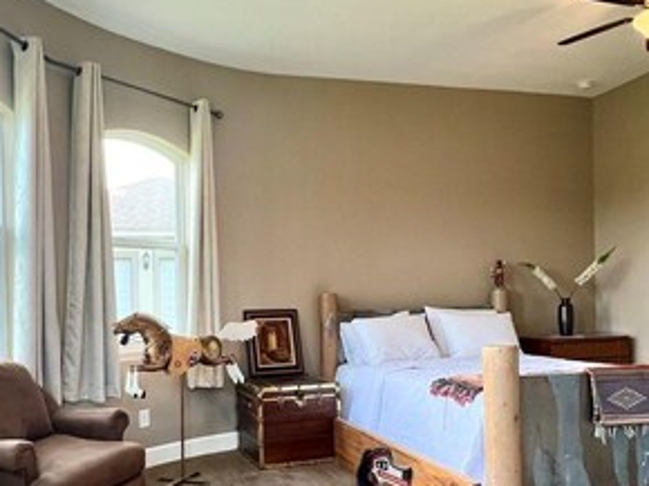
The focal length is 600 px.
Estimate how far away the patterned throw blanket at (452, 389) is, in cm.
311.9
